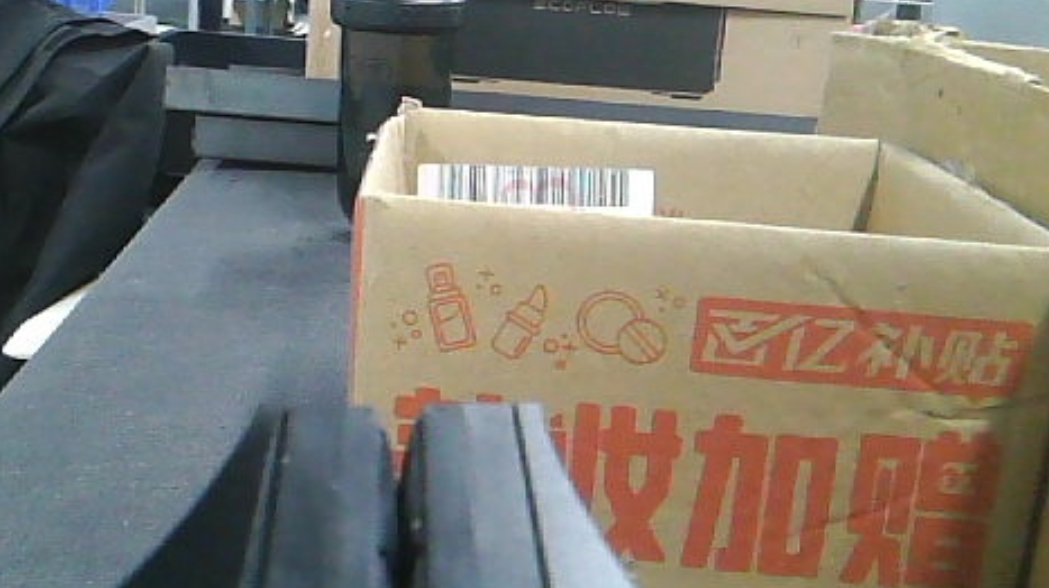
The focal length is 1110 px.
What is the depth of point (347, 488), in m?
0.086
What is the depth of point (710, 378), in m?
0.309
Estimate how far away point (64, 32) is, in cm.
108.4
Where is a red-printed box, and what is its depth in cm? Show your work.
Position in the image: (791, 373)
Endpoints: (350, 378), (1043, 449)
Size in pixels = √((1043 − 350)² + (449 − 378)²) = 697 px
Real size ≈ 19.1 cm
Distance = focal length × real size / size in pixels = 1110 × 19.1 / 697 = 30.4 cm
